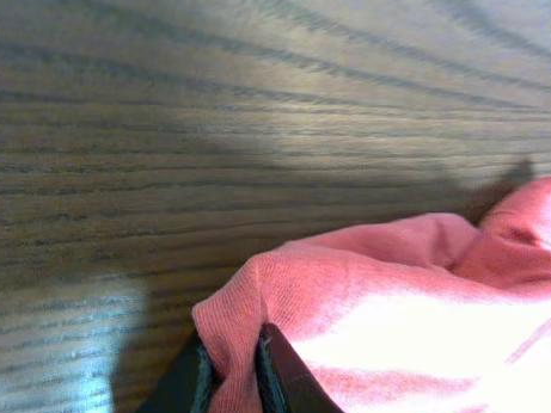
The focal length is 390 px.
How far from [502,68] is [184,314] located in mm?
176

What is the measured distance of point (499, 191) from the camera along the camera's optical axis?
0.623 feet

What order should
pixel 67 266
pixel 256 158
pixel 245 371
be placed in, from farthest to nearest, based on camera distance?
pixel 256 158 → pixel 67 266 → pixel 245 371

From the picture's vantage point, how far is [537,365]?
7.25 inches

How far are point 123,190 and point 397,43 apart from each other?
118 mm

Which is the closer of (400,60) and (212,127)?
(212,127)

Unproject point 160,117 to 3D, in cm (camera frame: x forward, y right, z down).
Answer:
(11.3, -3.5, -2.7)

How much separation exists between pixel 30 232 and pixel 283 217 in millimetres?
78

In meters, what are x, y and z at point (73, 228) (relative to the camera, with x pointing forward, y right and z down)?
(0.103, -0.057, 0.006)

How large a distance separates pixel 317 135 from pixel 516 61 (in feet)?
0.38

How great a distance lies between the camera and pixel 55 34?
3.87 inches

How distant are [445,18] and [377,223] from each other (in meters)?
0.09

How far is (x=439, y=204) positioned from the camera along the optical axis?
17.2 cm

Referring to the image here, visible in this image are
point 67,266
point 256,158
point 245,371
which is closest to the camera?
point 245,371

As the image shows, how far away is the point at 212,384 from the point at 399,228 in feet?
0.30

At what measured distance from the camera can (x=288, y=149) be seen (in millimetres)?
135

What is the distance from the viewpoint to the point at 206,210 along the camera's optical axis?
122mm

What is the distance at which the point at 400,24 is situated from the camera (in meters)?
0.16

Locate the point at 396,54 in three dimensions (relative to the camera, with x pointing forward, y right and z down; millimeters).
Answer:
(155, 46, -59)

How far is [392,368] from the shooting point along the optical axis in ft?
0.44

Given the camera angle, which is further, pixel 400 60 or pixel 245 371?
pixel 400 60

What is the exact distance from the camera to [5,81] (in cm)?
9.3

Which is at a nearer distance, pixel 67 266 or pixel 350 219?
pixel 67 266
